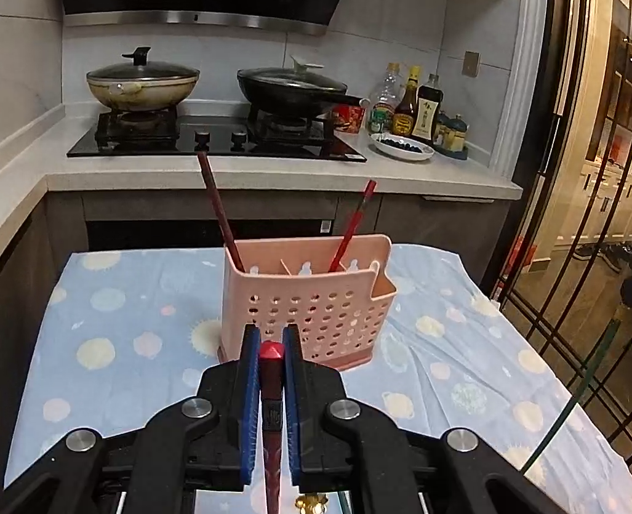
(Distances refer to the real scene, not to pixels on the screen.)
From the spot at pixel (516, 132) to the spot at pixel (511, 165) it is 11.2 centimetres.
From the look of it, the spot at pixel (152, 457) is 5.6 centimetres from the camera.
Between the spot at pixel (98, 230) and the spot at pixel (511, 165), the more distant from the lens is the spot at pixel (511, 165).
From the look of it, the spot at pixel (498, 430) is 38.6 centimetres from the camera.
